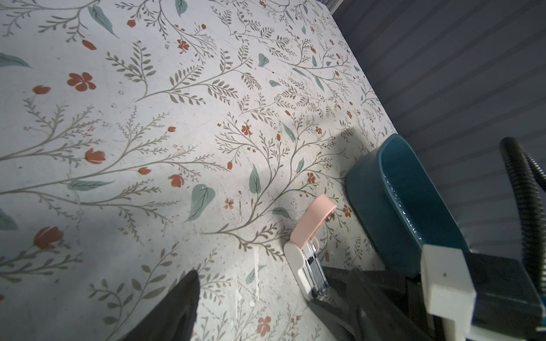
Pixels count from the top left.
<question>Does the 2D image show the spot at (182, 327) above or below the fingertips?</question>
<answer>below</answer>
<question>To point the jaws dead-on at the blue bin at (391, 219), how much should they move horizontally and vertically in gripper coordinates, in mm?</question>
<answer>right 152 millimeters, down 73 millimeters</answer>
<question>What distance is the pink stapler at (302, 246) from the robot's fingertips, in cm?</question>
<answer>9.1 centimeters</answer>
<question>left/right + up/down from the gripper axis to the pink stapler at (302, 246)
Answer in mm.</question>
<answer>right 29 millimeters, down 52 millimeters</answer>
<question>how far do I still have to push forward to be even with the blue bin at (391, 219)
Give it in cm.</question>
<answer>12.8 centimeters</answer>
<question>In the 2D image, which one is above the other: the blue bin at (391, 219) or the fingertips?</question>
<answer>the blue bin at (391, 219)</answer>
